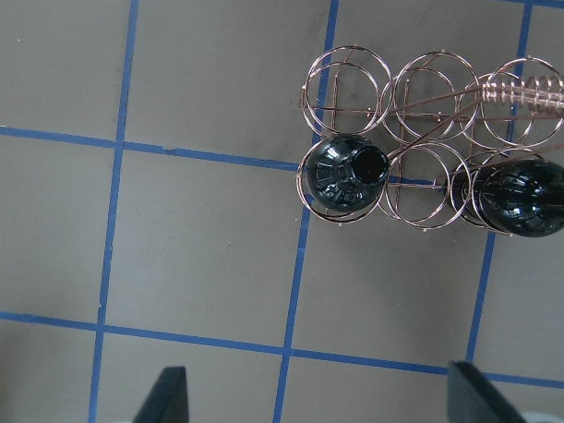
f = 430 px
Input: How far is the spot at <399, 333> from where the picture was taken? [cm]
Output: 55.2
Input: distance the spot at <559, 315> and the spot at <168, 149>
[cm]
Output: 54.6
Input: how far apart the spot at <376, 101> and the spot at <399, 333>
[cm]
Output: 29.9
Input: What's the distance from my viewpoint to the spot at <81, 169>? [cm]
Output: 54.0
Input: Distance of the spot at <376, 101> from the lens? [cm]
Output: 53.0
